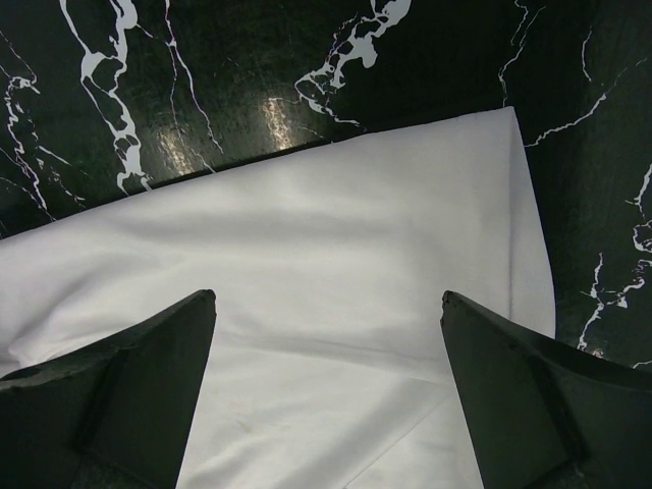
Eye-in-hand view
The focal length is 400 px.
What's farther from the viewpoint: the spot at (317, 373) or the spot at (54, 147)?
spot at (317, 373)
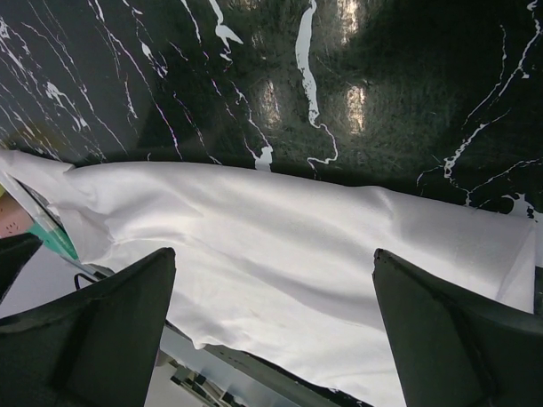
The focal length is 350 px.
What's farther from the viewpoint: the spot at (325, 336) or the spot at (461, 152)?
spot at (325, 336)
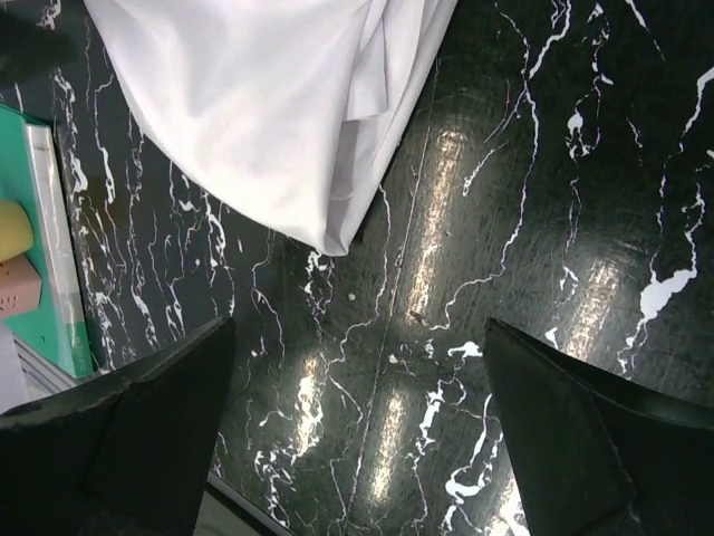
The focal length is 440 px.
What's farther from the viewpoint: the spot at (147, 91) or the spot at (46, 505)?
spot at (147, 91)
